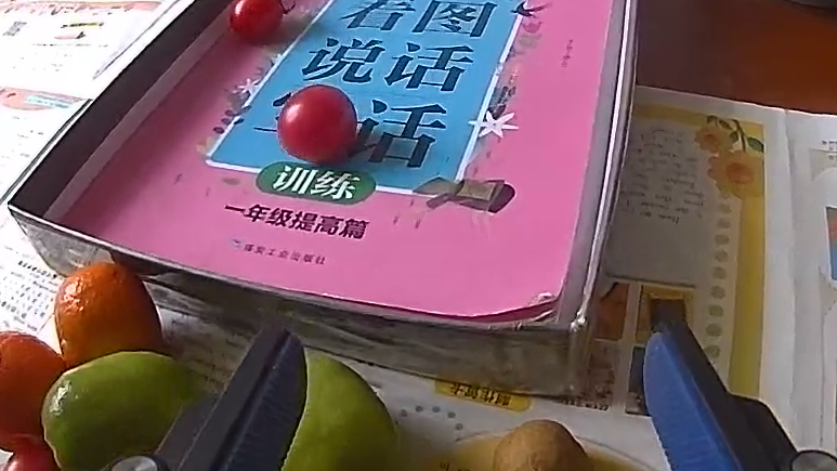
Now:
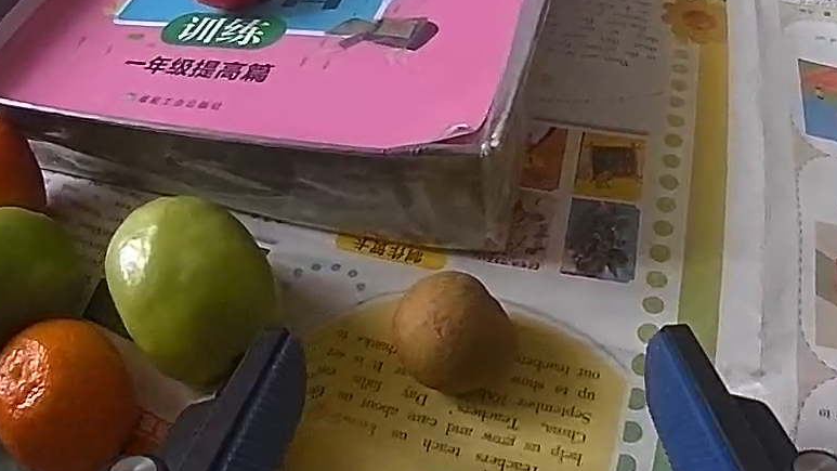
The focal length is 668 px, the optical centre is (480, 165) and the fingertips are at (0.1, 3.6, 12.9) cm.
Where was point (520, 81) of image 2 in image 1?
[595, 255]
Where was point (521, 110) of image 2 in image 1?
[595, 279]
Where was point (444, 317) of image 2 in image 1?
[540, 459]
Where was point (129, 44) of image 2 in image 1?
[225, 189]
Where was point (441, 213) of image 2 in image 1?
[531, 370]
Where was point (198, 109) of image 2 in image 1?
[303, 263]
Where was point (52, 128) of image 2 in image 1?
[164, 273]
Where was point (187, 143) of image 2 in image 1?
[303, 306]
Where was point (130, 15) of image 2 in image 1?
[222, 158]
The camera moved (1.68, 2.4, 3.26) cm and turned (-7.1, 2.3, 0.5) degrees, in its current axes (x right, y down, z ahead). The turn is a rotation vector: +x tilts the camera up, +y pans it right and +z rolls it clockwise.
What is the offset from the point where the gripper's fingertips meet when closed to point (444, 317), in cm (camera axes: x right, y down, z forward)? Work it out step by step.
Match in image 1: (540, 459)
Lens distortion: too large to triangulate
Depth by eye ≈ 13.7 cm
Right of the camera = (x − centre x) × depth ÷ focal length = (444 − 480) × 13.7 ÷ 668 = -0.7 cm
Down from the camera = (y − centre y) × depth ÷ focal length = (317 − 165) × 13.7 ÷ 668 = 3.1 cm
Offset = (right, down, depth) − fingertips = (-0.7, 3.1, 13.7) − (0.1, 3.6, 12.9) = (-0.8, -0.5, 0.8) cm
Between the fingers? maybe
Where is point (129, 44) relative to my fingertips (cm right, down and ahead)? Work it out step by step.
Match in image 1: (225, 189)
Lens distortion: too large to triangulate
Depth by eye ≈ 22.3 cm
Right of the camera ≈ -13.2 cm
Down from the camera ≈ -4.5 cm
Offset = (right, down, depth) − fingertips = (-13.2, -4.5, 22.3) − (0.1, 3.6, 12.9) = (-13.3, -8.1, 9.4) cm
Between the fingers? no
